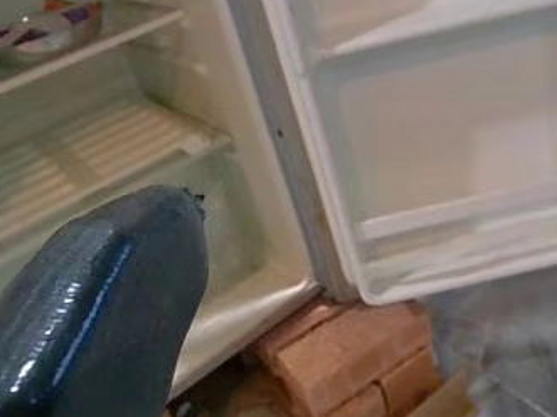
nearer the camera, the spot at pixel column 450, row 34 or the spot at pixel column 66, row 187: spot at pixel column 450, row 34
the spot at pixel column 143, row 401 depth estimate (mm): 84
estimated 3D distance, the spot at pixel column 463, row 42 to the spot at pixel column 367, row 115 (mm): 138
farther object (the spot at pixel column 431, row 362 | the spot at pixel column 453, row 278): spot at pixel column 431, row 362
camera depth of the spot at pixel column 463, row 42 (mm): 745
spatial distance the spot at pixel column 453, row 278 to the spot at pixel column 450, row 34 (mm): 317
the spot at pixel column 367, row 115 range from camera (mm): 796
